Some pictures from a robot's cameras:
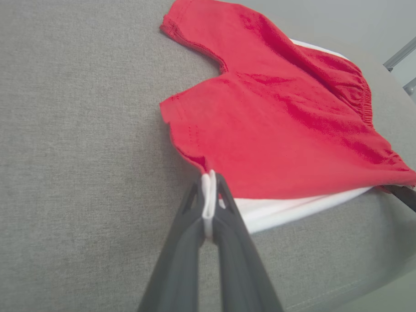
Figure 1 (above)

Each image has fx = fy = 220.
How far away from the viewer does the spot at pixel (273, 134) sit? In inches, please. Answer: It's roughly 9 inches from the lens.
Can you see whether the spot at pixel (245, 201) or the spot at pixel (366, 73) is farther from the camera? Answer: Probably the spot at pixel (366, 73).
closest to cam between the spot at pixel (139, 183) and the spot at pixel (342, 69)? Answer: Looks like the spot at pixel (139, 183).
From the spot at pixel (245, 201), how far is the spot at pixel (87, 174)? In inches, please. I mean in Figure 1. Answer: Roughly 5 inches.
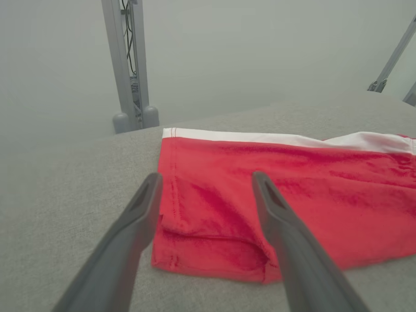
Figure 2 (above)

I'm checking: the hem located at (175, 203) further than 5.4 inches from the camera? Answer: yes
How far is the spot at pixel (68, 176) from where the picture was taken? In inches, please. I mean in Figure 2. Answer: Roughly 9 inches.
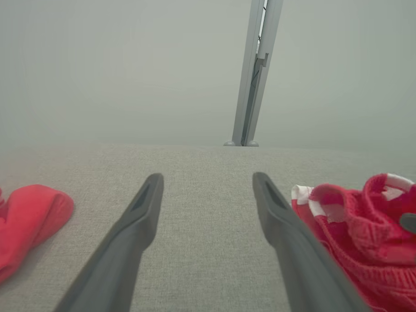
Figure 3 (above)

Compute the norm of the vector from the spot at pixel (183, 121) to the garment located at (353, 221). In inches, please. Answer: Roughly 22 inches in a straight line.
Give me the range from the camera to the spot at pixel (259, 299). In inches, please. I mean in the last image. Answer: 7 inches.
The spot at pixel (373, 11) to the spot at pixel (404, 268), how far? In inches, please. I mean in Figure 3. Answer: It comes to 26 inches.
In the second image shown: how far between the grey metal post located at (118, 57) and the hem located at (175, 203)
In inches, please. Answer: 16 inches or so.
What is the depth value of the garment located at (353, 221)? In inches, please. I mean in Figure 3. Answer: Its depth is about 7 inches.
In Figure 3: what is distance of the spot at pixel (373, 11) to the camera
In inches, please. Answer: Somewhere near 22 inches.
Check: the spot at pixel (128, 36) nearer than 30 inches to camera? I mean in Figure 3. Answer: yes
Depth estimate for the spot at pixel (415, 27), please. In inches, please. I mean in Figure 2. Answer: 31 inches, roughly.
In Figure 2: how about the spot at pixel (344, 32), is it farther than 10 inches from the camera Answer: yes
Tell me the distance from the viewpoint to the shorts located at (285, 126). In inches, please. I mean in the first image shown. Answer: Estimated at 10 inches.
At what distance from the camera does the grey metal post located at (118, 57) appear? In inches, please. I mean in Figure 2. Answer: Depth: 19 inches.
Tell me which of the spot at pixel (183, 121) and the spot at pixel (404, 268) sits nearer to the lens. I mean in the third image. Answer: The spot at pixel (404, 268) is closest.
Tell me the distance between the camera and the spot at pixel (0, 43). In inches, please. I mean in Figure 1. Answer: 7 inches from the camera.
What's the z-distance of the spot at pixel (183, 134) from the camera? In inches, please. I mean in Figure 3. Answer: About 28 inches.
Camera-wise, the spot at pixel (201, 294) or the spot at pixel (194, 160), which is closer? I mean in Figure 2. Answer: It's the spot at pixel (201, 294).
